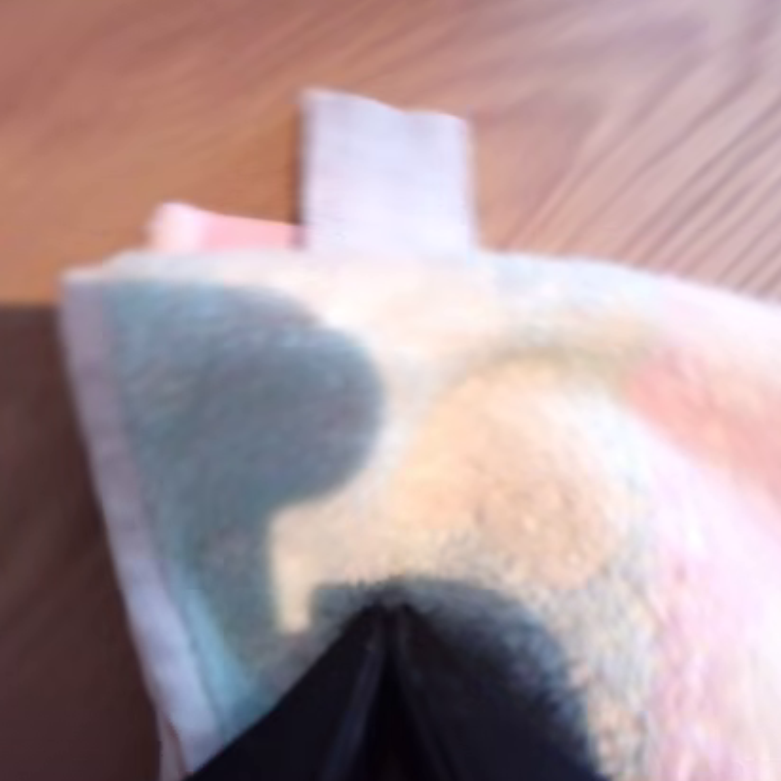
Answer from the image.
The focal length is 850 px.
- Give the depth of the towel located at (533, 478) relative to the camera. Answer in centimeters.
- Its depth is about 13.5 centimeters.
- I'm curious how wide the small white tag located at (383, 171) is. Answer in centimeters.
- roughly 3.2 centimeters
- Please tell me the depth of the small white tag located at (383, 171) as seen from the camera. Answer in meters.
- 0.154 meters, roughly.
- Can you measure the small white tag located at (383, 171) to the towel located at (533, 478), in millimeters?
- They're about 62 millimeters apart.
